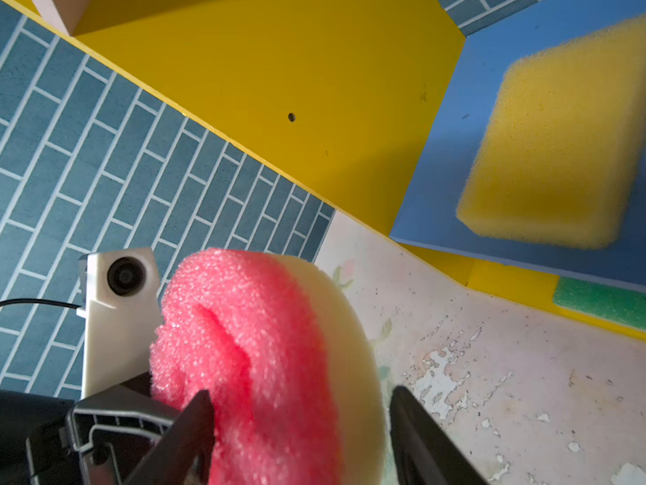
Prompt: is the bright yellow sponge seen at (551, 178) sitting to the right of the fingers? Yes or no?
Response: yes

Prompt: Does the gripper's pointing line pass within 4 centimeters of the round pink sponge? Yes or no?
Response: yes

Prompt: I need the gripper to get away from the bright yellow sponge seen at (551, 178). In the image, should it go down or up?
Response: down

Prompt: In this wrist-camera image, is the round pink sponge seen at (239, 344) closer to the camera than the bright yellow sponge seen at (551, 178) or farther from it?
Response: closer

